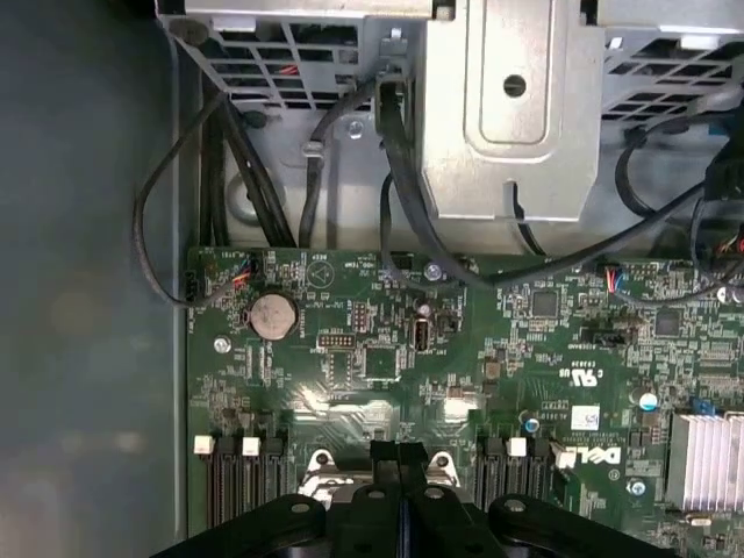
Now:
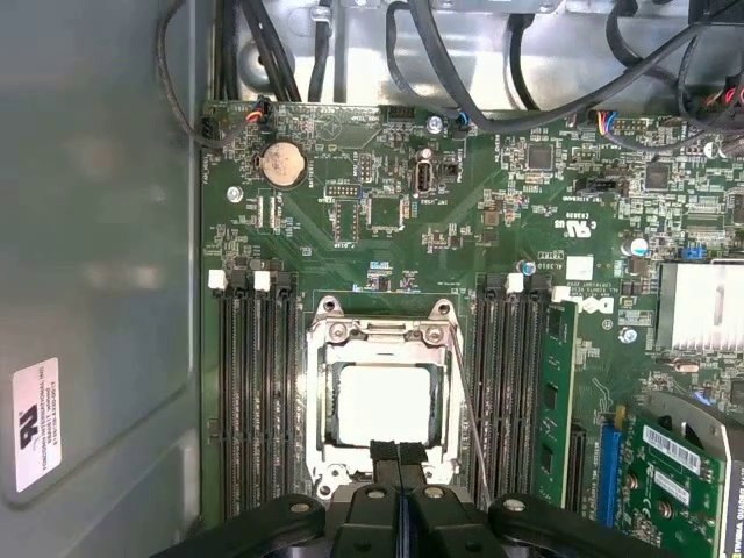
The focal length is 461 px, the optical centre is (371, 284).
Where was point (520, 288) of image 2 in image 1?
[522, 453]
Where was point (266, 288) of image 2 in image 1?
[256, 453]
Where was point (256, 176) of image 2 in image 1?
[244, 326]
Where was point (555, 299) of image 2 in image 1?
[559, 465]
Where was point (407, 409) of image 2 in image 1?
out of view
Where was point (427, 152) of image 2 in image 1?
[425, 308]
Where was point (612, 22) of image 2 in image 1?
[621, 170]
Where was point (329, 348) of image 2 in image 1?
hidden
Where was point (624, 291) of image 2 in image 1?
[632, 441]
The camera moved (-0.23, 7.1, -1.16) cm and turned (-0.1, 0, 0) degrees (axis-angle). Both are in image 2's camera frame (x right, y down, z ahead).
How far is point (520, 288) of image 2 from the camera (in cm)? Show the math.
In image 1: (522, 453)
Lens distortion: small
With the camera's turn undone = (522, 453) rotated by (0.1, 0, 0) degrees = (522, 452)
Disparity in y = 452 - 288 = 164 px
Pixels from centre = 452 - 284 = 168 px
Depth = (focal length * move down - pixels from centre * move ahead) / disparity = (461 * 7.1 - 168 * (-1.16)) / 164 = (3273.1 - (-194.88)) / 164 = 3467.98 / 164 = 21.1 cm
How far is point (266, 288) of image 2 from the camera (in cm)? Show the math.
In image 1: (256, 453)
Lens distortion: small
With the camera's turn undone = (256, 453) rotated by (0.1, 0, 0) degrees = (256, 452)
Disparity in y = 452 - 288 = 164 px
Pixels from centre = 452 - 284 = 168 px
Depth = (focal length * move down - pixels from centre * move ahead) / disparity = (461 * 7.1 - 168 * (-1.16)) / 164 = (3273.1 - (-194.88)) / 164 = 3467.98 / 164 = 21.1 cm
